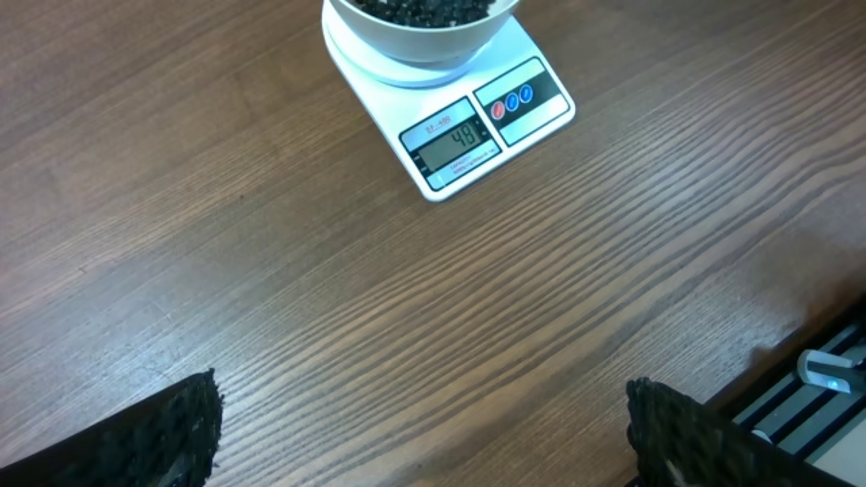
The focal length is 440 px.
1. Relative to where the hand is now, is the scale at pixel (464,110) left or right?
Right
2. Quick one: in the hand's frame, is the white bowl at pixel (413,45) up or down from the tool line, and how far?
Up: 6.3 centimetres
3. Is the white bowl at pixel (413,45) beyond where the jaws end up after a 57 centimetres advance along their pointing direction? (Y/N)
N
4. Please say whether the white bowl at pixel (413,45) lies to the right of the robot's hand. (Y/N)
N
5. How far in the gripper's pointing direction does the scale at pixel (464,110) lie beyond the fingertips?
29.7 centimetres
